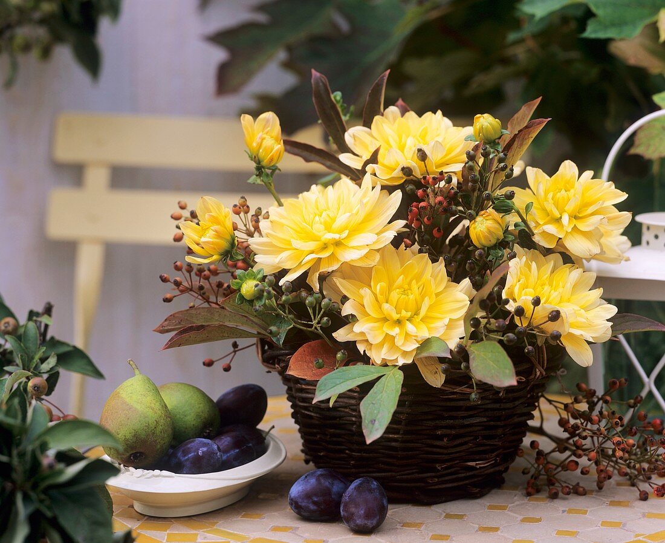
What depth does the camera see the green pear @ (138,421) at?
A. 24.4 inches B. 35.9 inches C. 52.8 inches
B
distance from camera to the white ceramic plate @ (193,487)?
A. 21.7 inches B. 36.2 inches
B
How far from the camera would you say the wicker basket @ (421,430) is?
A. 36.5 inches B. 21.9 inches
A
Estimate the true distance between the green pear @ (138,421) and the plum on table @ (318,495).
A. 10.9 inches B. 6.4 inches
B
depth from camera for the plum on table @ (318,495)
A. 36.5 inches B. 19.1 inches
A
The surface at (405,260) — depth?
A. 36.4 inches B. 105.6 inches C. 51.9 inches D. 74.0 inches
A
